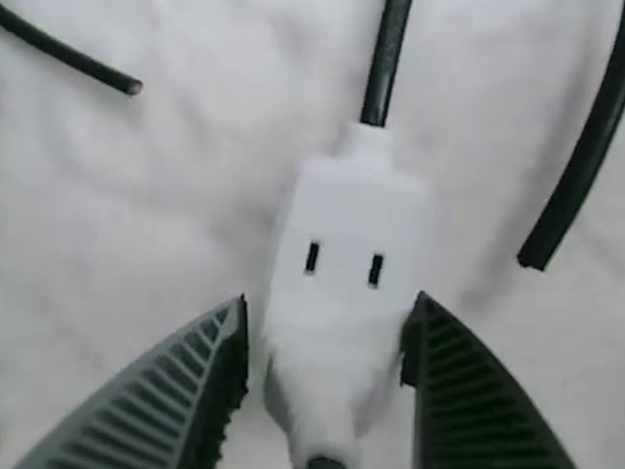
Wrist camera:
* **depth to the surface at (x=446, y=94):** 12 cm
* **estimated depth of the white worktop near (x=55, y=286):** 14 cm
* **the white two-slot socket near (x=344, y=219) depth (from camera):** 11 cm
* **the surface at (x=481, y=22) z-depth:** 12 cm
* **viewer distance to the surface at (x=616, y=280):** 13 cm
* **spatial distance the surface at (x=144, y=15) to the surface at (x=136, y=100):** 2 cm
